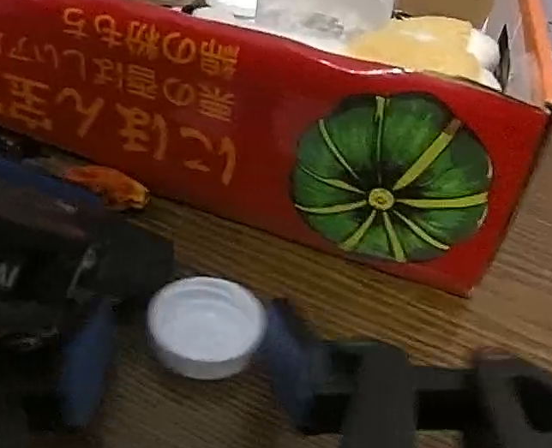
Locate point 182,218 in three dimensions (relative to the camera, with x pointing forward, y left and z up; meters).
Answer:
(0.207, 0.031, 0.002)

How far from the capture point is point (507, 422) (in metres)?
0.074

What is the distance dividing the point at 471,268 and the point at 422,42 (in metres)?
0.081

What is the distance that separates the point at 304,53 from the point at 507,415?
114mm

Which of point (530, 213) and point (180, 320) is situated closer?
point (180, 320)

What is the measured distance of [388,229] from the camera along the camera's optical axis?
0.618 ft

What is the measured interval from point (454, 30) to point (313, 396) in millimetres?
180

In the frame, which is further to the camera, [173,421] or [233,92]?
[233,92]

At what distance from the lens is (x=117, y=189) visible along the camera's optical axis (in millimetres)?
202

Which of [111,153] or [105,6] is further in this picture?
[111,153]

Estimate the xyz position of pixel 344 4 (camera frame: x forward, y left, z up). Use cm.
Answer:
(27.0, -3.2, 9.6)

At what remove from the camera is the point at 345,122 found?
0.560ft

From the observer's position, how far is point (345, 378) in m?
0.100

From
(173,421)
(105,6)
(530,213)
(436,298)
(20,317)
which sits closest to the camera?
(20,317)

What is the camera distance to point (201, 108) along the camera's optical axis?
183 millimetres

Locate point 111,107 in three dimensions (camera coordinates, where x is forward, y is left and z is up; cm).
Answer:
(19.4, 5.2, 3.7)

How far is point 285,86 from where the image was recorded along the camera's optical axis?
0.556ft

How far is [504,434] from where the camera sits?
2.79 inches

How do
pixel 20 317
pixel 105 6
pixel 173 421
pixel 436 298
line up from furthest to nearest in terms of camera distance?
1. pixel 436 298
2. pixel 105 6
3. pixel 173 421
4. pixel 20 317

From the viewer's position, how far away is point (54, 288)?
0.101 metres

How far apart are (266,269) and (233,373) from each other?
0.047 meters

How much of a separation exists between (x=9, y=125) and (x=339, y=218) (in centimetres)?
12.3
